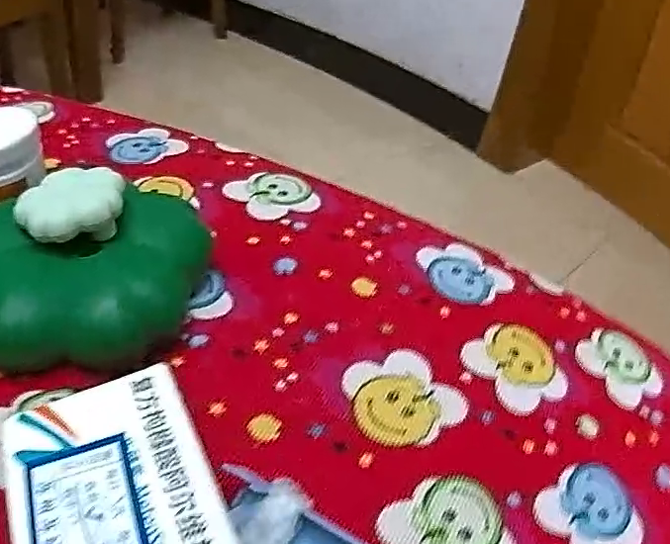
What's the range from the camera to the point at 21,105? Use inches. 12.4 in.
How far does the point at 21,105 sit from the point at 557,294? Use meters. 0.299 m.
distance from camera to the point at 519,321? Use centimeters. 23.0 cm.
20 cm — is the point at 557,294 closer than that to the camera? Nope.
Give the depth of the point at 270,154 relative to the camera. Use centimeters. 139.7 cm.
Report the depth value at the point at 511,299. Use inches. 9.4 in.
